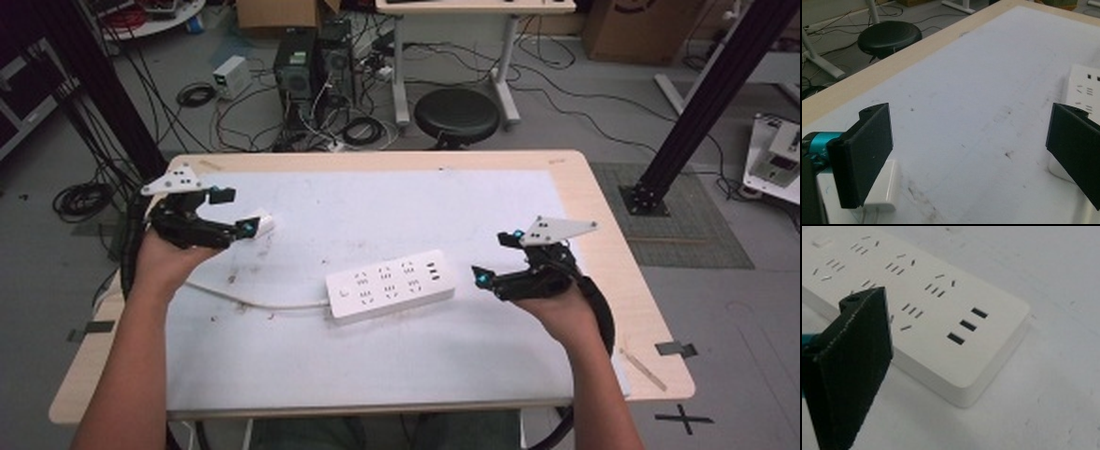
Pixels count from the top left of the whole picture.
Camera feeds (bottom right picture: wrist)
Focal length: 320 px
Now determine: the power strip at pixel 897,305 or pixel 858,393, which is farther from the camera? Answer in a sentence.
That would be the power strip at pixel 897,305.
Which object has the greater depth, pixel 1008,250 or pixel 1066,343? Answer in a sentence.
I think pixel 1008,250.
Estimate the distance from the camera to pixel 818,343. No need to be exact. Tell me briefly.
Roughly 8 centimeters from the viewpoint.
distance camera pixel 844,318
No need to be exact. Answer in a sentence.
That's 9 centimeters.
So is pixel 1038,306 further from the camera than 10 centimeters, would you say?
Yes
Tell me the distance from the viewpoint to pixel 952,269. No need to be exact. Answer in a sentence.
It's 26 centimeters away.
